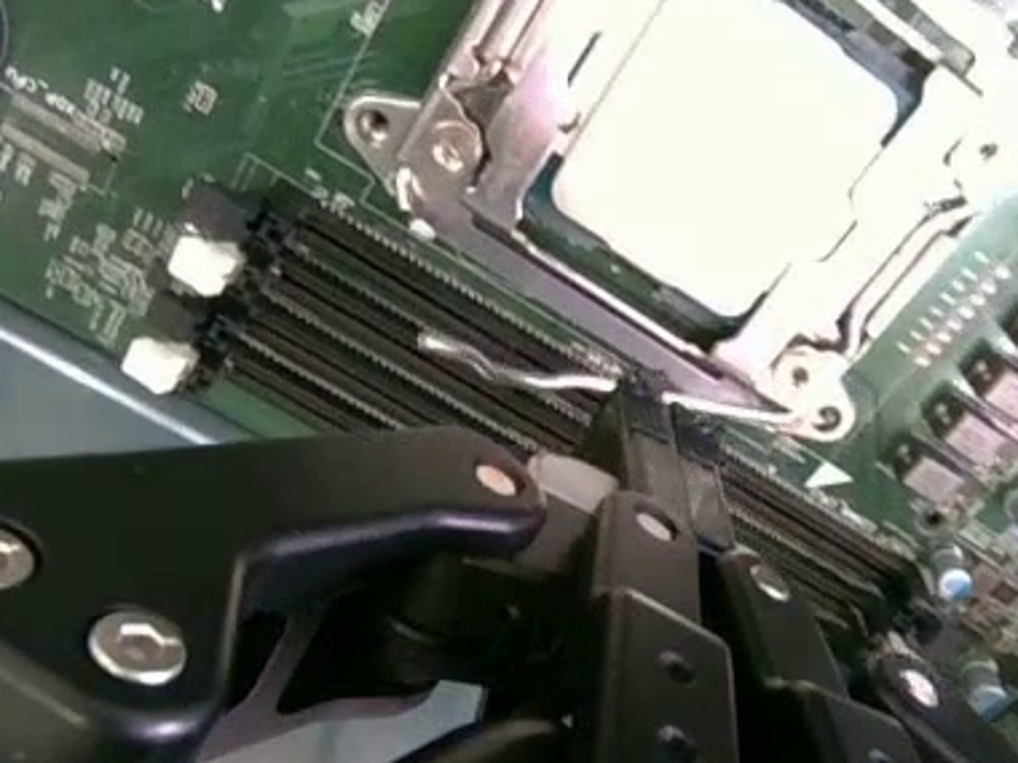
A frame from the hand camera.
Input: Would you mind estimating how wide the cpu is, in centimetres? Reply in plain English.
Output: The span of the cpu from edge to edge is 4.1 centimetres.
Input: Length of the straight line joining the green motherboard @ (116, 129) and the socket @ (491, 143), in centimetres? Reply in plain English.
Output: The distance separating the green motherboard and the socket is roughly 6.2 centimetres.
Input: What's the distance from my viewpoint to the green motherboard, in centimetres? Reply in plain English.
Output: In this image, the depth of the green motherboard is roughly 17.2 centimetres.
